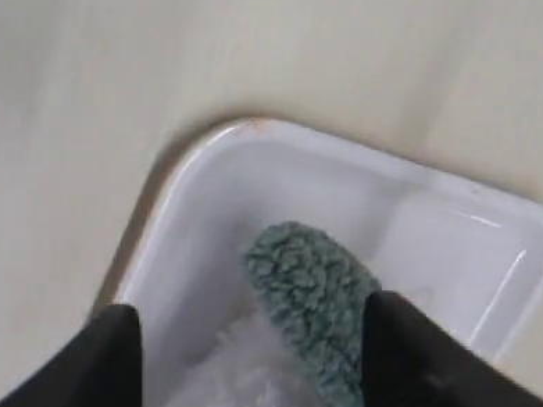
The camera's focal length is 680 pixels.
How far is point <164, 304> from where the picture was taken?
That's 23.5 cm.

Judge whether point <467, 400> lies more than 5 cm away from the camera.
yes

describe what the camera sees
A white tray with a worn rim sits on a pale surface, holding a fuzzy grey-green item and something soft and white, with two blurry dark gripper tips at the bottom.

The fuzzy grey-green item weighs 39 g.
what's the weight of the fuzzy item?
39 g

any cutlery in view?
No, none visible.

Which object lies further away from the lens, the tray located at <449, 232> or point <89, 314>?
The tray located at <449, 232>, I'd say.

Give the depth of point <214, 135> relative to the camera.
Its depth is about 21.4 cm.

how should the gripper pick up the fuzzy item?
Pinch the soft pile gently from both sides and lift it straight up, clear of the rim.

